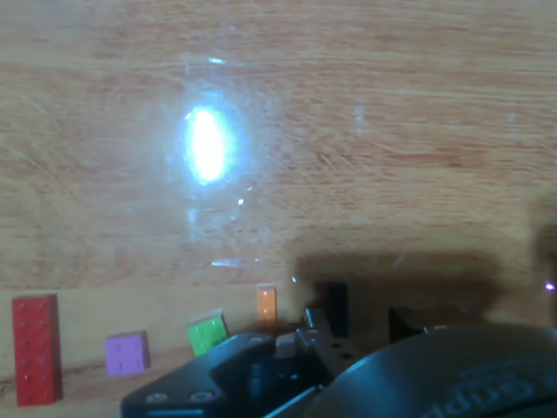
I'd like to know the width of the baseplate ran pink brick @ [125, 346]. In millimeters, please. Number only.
18
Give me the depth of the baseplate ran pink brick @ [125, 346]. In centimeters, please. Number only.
23.3
